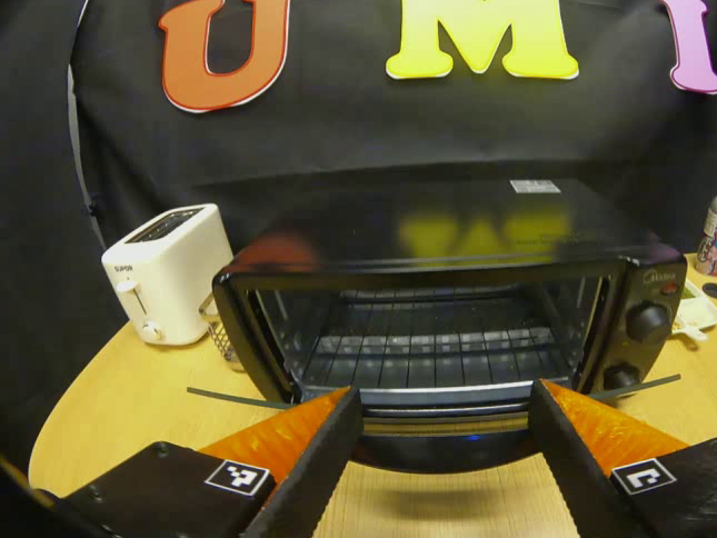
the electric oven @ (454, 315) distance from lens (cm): 36
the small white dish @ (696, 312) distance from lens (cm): 29
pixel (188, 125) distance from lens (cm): 54
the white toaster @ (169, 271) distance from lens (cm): 38
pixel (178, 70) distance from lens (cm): 50
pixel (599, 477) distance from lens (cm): 6
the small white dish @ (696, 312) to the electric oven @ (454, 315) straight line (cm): 32
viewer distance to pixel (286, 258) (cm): 23
